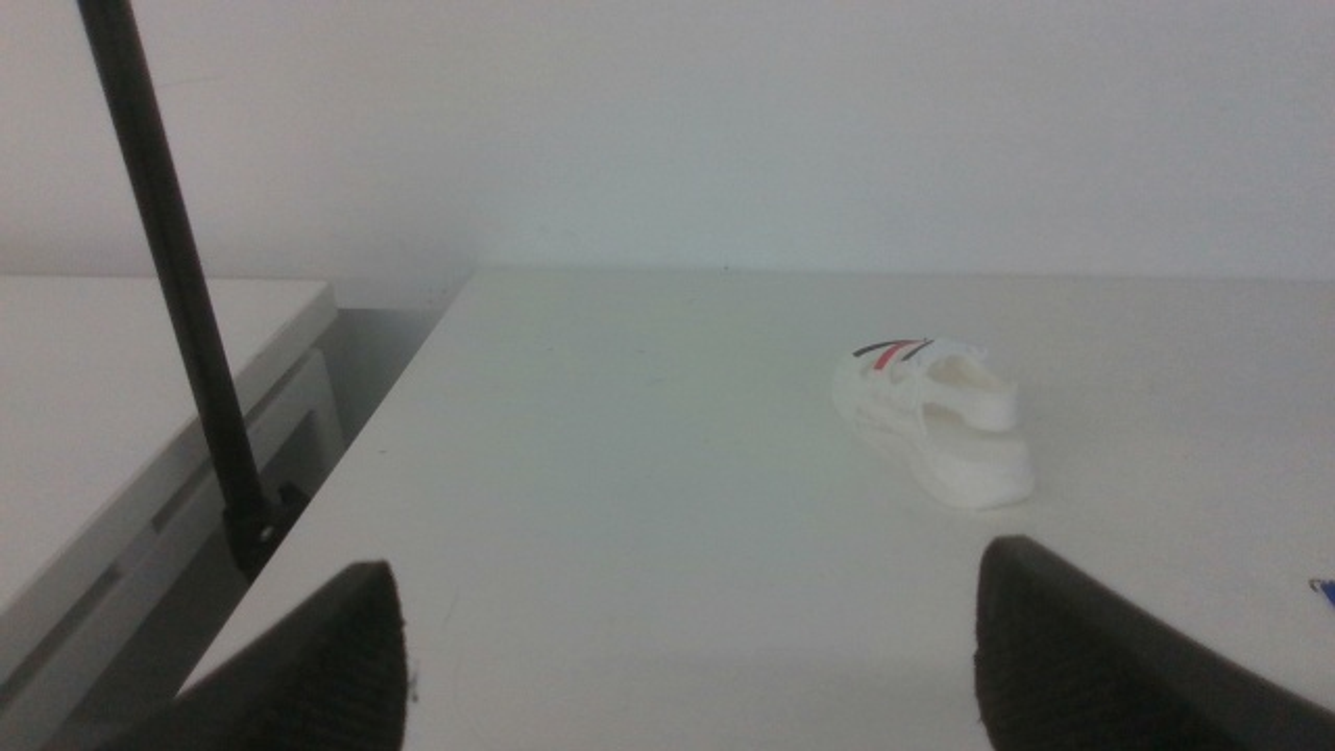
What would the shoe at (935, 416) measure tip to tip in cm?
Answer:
10.2 centimeters
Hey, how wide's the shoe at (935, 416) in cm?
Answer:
5.7 centimeters
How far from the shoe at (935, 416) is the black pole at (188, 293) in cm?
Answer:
33.9 centimeters
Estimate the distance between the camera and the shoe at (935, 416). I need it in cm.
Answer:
42.0 centimeters
